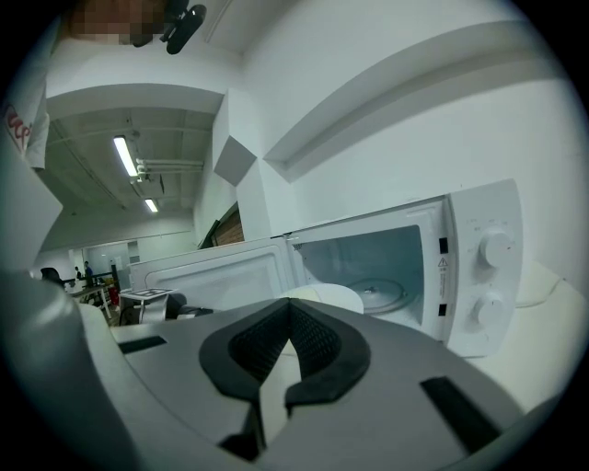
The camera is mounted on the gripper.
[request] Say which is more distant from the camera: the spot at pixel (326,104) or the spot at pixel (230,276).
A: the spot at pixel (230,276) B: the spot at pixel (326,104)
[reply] B
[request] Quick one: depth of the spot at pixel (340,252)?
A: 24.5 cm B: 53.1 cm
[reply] B
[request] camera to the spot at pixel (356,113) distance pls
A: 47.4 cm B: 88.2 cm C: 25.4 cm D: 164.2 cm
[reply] A
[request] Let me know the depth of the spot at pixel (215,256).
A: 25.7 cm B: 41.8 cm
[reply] A
